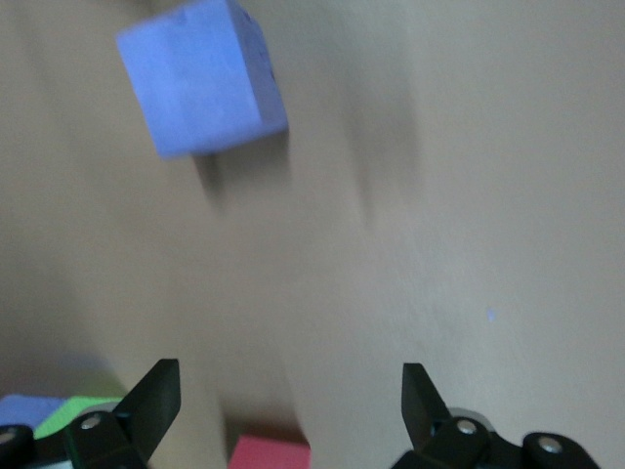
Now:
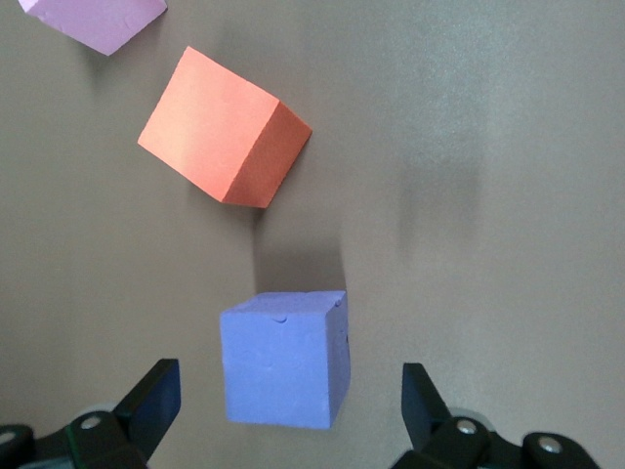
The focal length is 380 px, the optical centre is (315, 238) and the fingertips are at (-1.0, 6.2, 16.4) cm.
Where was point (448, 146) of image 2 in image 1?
out of view
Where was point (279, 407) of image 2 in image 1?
[206, 120]
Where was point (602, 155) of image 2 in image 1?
out of view
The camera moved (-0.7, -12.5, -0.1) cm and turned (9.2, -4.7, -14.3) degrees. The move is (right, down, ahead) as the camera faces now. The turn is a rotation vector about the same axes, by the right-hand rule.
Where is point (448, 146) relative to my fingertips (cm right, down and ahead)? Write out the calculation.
Same point in image 1: out of view, so can't triangulate
Depth by eye ≈ 22.3 cm
Right of the camera = (x - centre x) · depth / focal length = (448 - 315) · 22.3 / 380 = 7.8 cm
Down from the camera = (y - centre y) · depth / focal length = (146 - 238) · 22.3 / 380 = -5.4 cm
From the fingertips = (right, down, depth) - fingertips = (7.8, -5.4, 22.3) - (-1.0, 6.2, 16.4) = (8.8, -11.6, 5.9) cm
Between the fingers? no
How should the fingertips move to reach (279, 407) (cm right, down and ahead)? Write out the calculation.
Same point in image 1: (206, 120)
Lens distortion: small
With the camera's turn undone = (206, 120) rotated by (-9.2, 4.7, 14.3) degrees = (266, 167)
Shift in y = 167 - 407 = -240 px
Pixels from centre = 167 - 238 = -71 px
Depth = (focal length · move down - pixels from centre · move ahead) / shift = (380 · (-12.5) - (-71) · (-0.1)) / (-240) = (-4750 - 7.1) / (-240) = -4757.1 / (-240) = 19.8 cm
Right of the camera = (x - centre x) · depth / focal length = (279 - 315) · 19.8 / 380 = -1.9 cm
Down from the camera = (y - centre y) · depth / focal length = (407 - 238) · 19.8 / 380 = 8.8 cm
From the fingertips = (right, down, depth) - fingertips = (-1.9, 8.8, 19.8) - (-1.0, 6.2, 16.4) = (-0.9, 2.6, 3.4) cm
Between the fingers? no
